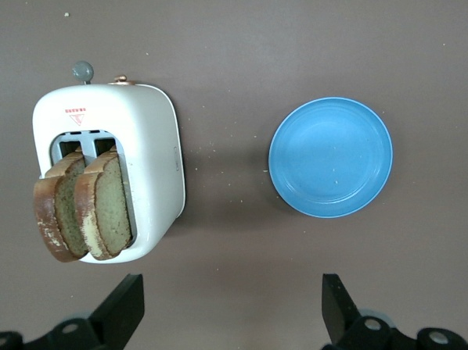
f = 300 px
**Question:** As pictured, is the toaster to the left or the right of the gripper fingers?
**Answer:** left

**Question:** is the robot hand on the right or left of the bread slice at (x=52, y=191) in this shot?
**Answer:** right

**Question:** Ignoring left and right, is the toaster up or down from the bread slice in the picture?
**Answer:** up

